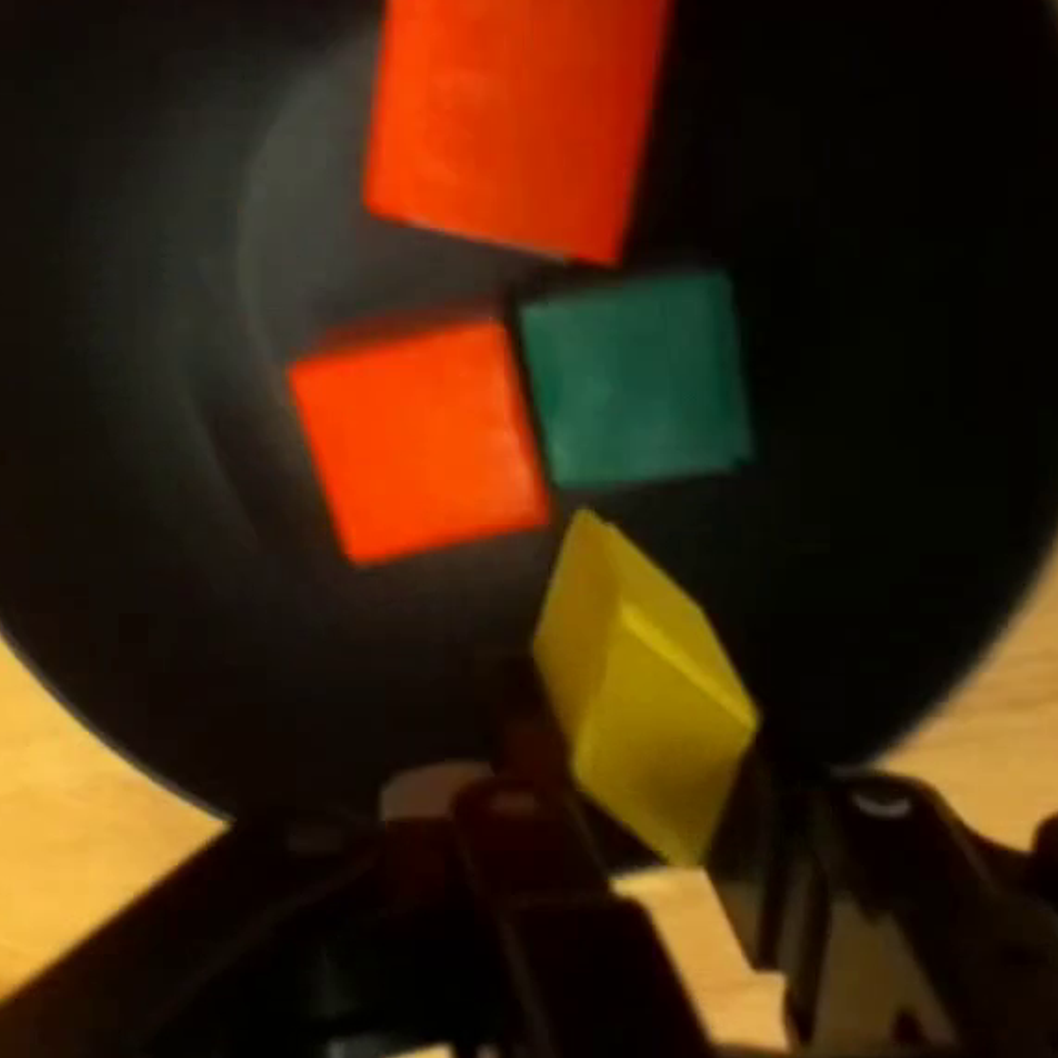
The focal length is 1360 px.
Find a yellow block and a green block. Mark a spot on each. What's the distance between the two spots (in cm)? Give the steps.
Yellow block: at (654, 692), depth ≈ 15.1 cm
Green block: at (636, 377), depth ≈ 22.1 cm
Difference in the image plane ≈ 5.0 cm
Depth difference = 22.1 - 15.1 = 7.0 cm
Total distance = √(difference in the image plane² + depth difference²) = √(5.0² + 7.0²) = 8.6 cm
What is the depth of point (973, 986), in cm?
9.4
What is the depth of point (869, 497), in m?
0.221
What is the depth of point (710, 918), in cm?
30.2
